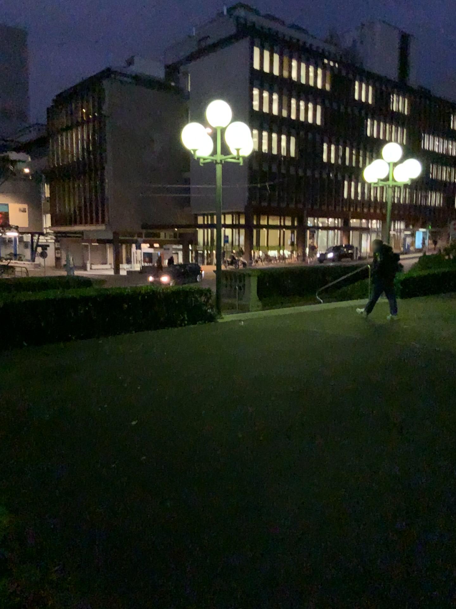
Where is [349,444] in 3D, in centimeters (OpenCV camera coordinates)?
(96, 115, 396)

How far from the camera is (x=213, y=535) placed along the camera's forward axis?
2.75 meters

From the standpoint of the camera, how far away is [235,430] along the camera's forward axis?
4.24 m

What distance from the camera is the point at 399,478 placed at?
11.2 ft

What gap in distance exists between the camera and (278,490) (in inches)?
127

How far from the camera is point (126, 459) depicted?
145 inches

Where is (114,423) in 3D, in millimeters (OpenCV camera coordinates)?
(-984, 1092, 4387)

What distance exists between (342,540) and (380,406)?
7.68ft

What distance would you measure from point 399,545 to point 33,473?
2390mm

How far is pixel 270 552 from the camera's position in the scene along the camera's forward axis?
2.60 metres

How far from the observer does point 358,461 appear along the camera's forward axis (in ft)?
12.0

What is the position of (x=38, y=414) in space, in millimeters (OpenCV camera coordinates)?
(-1729, 1060, 4609)

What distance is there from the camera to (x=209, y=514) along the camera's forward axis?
296 cm

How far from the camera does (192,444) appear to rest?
13.0ft
